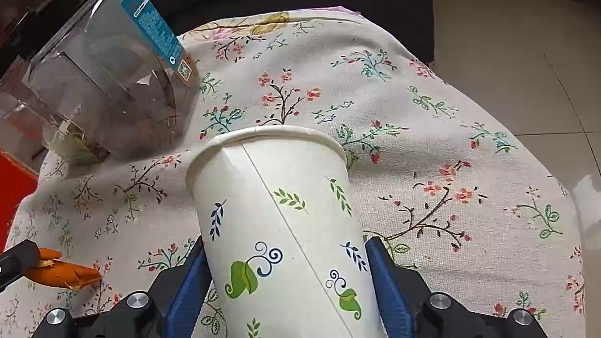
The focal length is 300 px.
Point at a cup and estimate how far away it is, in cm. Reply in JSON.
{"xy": [292, 254], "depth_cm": 8.2}
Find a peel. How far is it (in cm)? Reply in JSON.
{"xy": [61, 272], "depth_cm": 16.1}
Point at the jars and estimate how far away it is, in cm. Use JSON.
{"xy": [97, 85], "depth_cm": 17.8}
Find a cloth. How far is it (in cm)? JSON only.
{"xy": [460, 168], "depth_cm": 15.8}
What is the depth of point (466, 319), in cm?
6.3
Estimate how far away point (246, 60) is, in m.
0.249
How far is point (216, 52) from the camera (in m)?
0.275
